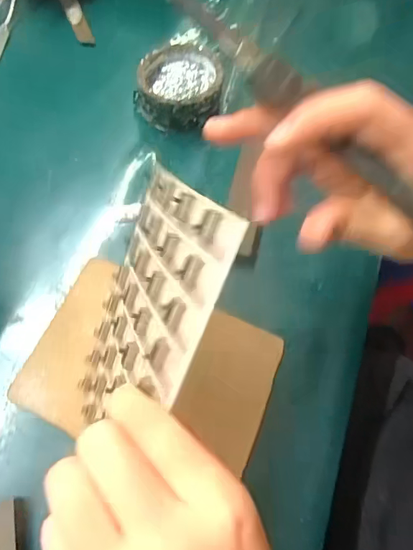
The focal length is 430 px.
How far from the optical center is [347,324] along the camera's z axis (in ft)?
1.153

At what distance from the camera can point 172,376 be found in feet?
0.618

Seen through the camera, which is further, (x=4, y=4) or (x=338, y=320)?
(x=4, y=4)

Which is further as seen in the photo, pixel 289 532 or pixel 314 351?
pixel 314 351

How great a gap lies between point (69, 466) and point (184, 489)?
0.043 m

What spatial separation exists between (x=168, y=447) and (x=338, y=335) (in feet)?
0.712

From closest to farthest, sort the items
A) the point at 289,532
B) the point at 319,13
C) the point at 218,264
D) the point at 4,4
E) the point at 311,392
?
the point at 218,264, the point at 289,532, the point at 311,392, the point at 4,4, the point at 319,13

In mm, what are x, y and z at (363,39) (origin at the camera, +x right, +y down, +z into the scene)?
(185, -290, 550)

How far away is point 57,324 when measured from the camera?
1.096 ft

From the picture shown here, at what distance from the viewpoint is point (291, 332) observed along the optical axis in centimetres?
35.5

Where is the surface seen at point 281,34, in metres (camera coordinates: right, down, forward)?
(0.084, -0.284, 0.511)

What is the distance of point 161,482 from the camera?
157 millimetres

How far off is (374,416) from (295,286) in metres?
0.205

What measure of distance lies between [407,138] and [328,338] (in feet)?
0.608

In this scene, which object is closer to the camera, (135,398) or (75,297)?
(135,398)

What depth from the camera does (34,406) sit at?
307mm

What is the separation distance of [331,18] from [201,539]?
0.566 meters

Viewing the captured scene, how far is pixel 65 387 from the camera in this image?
1.035 ft

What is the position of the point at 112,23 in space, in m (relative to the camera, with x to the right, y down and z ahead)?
(-0.123, -0.325, 0.521)

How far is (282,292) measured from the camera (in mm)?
358

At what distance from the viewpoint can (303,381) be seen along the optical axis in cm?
34.4

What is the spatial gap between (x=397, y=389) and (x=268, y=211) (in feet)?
1.142

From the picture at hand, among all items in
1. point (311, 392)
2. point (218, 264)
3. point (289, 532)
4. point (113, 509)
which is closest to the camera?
point (113, 509)
